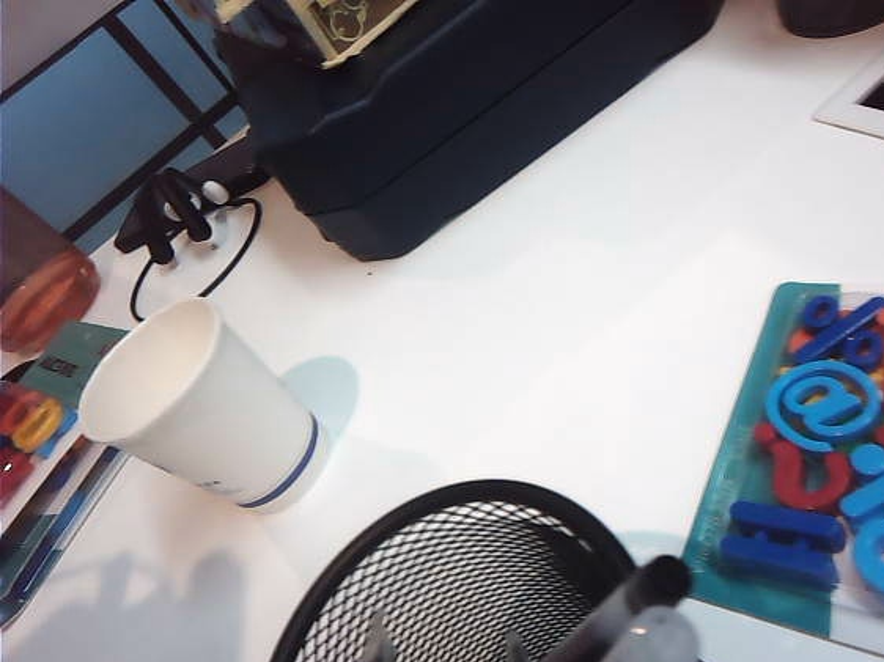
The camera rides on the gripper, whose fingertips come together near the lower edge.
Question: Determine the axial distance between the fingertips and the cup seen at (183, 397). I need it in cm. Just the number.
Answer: 16.3

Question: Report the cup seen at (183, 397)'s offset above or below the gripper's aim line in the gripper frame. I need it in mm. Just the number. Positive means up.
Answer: -68

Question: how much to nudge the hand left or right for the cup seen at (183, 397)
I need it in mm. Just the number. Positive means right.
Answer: -119

